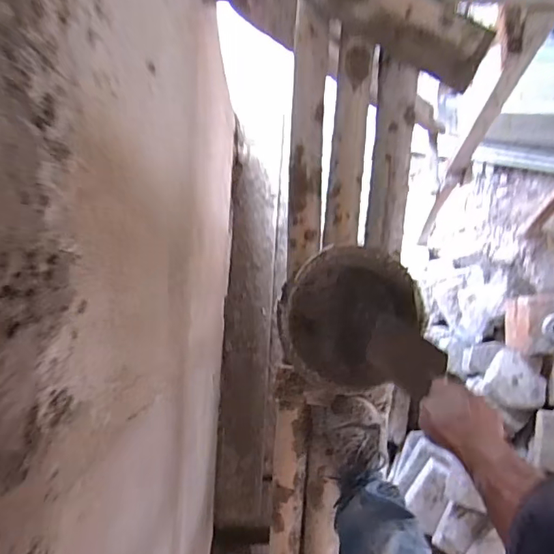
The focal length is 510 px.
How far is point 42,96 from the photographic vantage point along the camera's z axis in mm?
393

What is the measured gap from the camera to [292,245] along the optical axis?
1.007 metres

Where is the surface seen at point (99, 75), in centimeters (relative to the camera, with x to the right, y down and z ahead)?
(-16.3, -18.3, 48.4)

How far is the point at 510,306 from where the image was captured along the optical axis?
189.6 centimetres

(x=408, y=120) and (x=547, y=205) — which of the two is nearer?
(x=408, y=120)

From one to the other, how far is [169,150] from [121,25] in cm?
28.1

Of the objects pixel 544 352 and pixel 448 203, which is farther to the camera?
pixel 448 203

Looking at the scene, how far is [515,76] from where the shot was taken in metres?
1.242

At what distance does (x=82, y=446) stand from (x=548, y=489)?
38.5 cm

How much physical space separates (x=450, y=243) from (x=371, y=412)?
1523 mm

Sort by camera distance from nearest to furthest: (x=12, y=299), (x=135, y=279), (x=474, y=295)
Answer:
(x=12, y=299), (x=135, y=279), (x=474, y=295)

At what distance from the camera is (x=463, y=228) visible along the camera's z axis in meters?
2.292

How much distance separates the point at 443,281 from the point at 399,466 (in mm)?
770

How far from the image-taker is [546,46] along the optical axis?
216.3 centimetres

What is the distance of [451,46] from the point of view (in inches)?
37.45

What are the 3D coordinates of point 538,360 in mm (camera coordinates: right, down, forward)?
(889, 288, 1704)

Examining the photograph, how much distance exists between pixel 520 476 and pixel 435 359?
0.279 meters

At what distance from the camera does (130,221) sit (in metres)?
0.605

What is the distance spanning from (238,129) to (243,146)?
0.234ft

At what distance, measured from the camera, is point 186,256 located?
1.011 meters

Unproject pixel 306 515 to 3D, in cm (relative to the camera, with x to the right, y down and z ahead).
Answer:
(5.9, 48.9, 100.1)

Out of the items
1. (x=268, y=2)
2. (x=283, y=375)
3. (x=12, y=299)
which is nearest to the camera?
(x=12, y=299)

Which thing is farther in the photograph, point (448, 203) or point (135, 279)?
point (448, 203)
